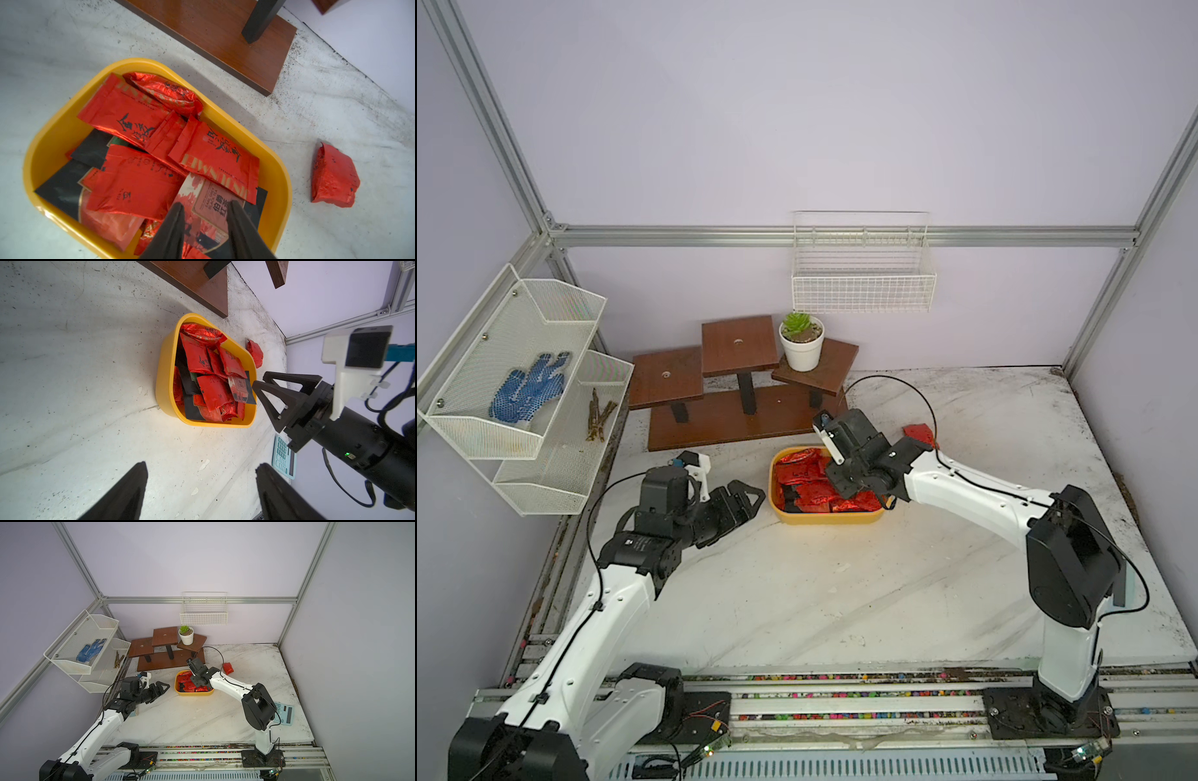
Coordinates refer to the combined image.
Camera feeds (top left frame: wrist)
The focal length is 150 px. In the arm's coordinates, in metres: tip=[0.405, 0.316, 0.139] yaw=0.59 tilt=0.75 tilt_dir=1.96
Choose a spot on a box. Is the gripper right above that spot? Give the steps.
Box: at (280, 179)
Spot straight below the gripper: (196, 195)
Gap right in the image ≈ 0.101 m
Gap up in the image ≈ 0.013 m
Image right, in the arm's axes = (cos(yaw), sin(yaw)) = (cos(0.59), sin(0.59)) = (0.831, 0.556)
Image up, in the arm's axes = (-sin(yaw), cos(yaw)) = (-0.556, 0.831)
Move = gap right * image right + gap up * image up = 0.101 * (0.831, 0.556) + 0.013 * (-0.556, 0.831) = (0.077, 0.067) m
New position = tip + move = (0.405, 0.316) + (0.077, 0.067) = (0.482, 0.383) m
Distance to move = sqrt(0.077^2 + 0.067^2) = 0.102 m
Lined up (within 0.02 m)? 0.102 >= 0.02, so no
